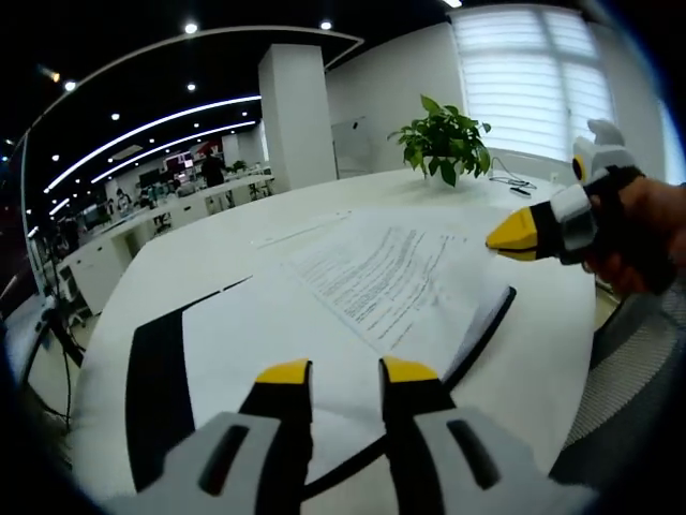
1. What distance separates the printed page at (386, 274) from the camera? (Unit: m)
0.298 m
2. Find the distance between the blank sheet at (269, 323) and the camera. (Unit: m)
0.241 m
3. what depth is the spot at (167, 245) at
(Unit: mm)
605 mm
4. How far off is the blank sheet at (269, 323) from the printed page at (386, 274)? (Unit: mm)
162 mm
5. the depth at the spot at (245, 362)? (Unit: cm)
19.3 cm
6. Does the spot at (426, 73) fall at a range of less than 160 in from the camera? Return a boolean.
True
